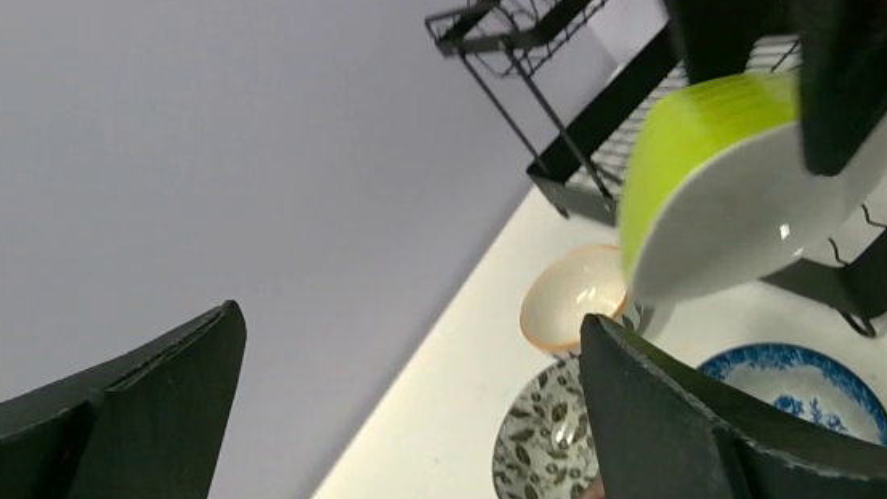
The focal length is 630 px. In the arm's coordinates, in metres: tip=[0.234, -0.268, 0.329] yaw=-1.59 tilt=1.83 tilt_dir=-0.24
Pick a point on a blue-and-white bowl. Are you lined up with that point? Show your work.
Blue-and-white bowl: pixel (799, 381)
Where the gripper would land if it went straight down: below the image
Error right in the image ≈ 0.069 m
Error up in the image ≈ 0.147 m
Image right, in the arm's axes = (cos(yaw), sin(yaw)) = (cos(-1.59), sin(-1.59)) = (-0.019, -1.000)
Image up, in the arm's axes = (-sin(yaw), cos(yaw)) = (1.000, -0.019)
Move = error right * image right + error up * image up = 0.069 * (-0.019, -1.000) + 0.147 * (1.000, -0.019) = (0.146, -0.072) m
Goal = tip + move = (0.234, -0.268) + (0.146, -0.072) = (0.380, -0.340) m
Length of the move = sqrt(0.146^2 + (-0.072)^2) = 0.163 m
Lined up (within 0.02 m)? 0.163 >= 0.02, so no
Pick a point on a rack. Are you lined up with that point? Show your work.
Rack: pixel (507, 32)
Where the gripper would land if it went straight down: below the image
Error right in the image ≈ 0.036 m
Error up in the image ≈ 0.395 m
Image right, in the arm's axes = (cos(yaw), sin(yaw)) = (cos(-1.59), sin(-1.59)) = (-0.019, -1.000)
Image up, in the arm's axes = (-sin(yaw), cos(yaw)) = (1.000, -0.019)
Move = error right * image right + error up * image up = 0.036 * (-0.019, -1.000) + 0.395 * (1.000, -0.019) = (0.394, -0.044) m
Goal = tip + move = (0.234, -0.268) + (0.394, -0.044) = (0.628, -0.312) m
Length of the move = sqrt(0.394^2 + (-0.044)^2) = 0.396 m
Lined up (within 0.02 m)? 0.396 >= 0.02, so no
